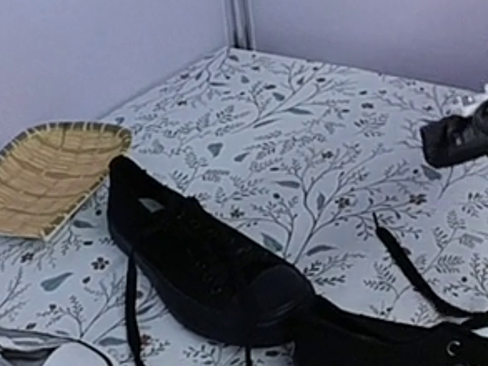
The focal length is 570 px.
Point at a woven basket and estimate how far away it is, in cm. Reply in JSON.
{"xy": [52, 167], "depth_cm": 65.8}
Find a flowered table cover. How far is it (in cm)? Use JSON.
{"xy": [297, 150], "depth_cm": 65.2}
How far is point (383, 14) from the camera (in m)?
0.817
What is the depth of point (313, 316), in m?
0.348
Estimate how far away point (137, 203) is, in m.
0.503
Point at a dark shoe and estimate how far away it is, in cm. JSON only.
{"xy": [219, 280], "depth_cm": 41.8}
